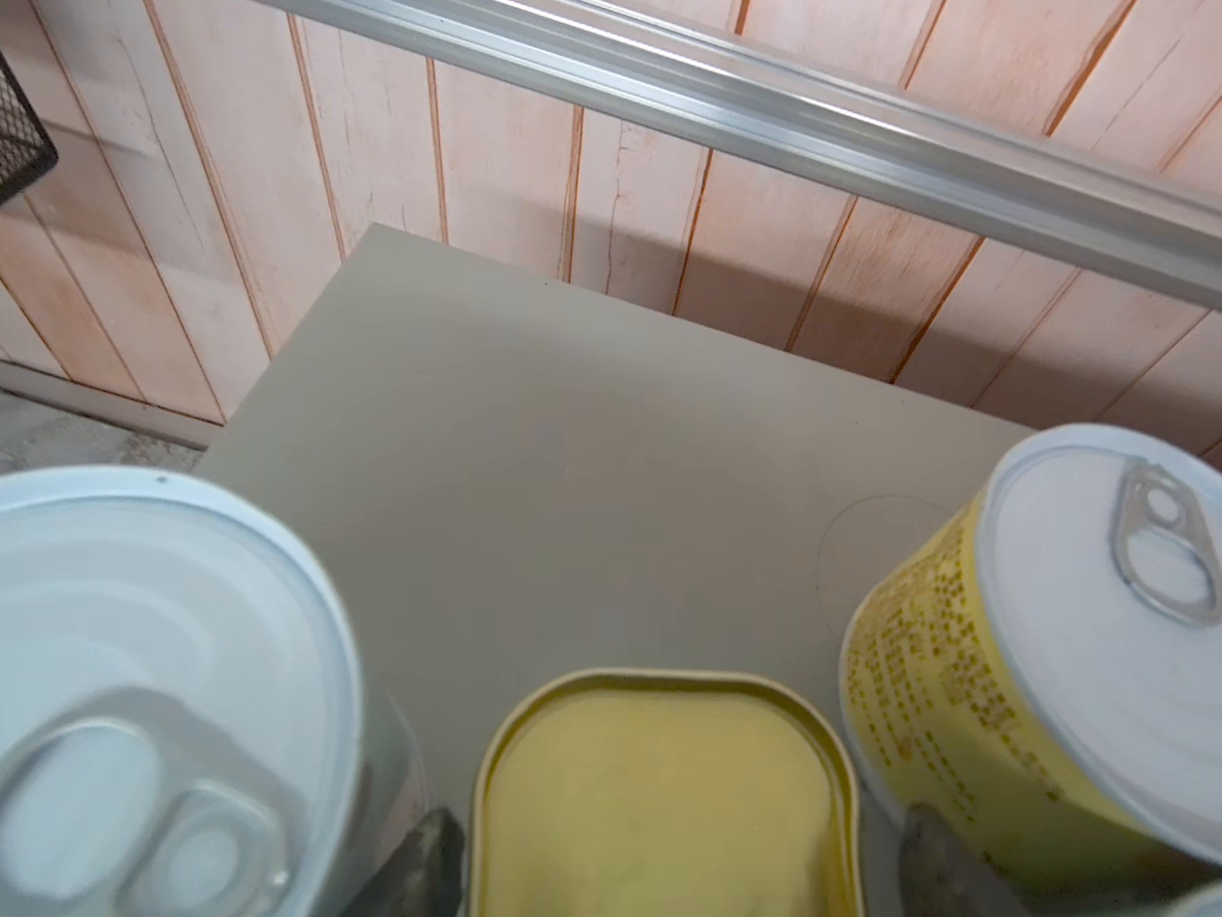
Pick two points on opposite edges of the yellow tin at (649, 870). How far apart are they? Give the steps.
Actual size ~ 5.2 cm
Edge pixels: (470, 870), (858, 870)
Apparent size = 858 - 470 = 388 px
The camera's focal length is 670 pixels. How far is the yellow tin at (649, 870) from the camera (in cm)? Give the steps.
Distance = focal length * actual size / apparent size = 670 * 5.2 / 388 = 9.0 cm
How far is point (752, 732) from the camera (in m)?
0.10
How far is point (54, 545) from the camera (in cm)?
8.4
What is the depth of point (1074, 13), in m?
0.26
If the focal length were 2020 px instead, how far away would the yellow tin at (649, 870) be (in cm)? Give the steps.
Distance = focal length * actual size / apparent size = 2020 * 5.2 / 388 = 27.1 cm
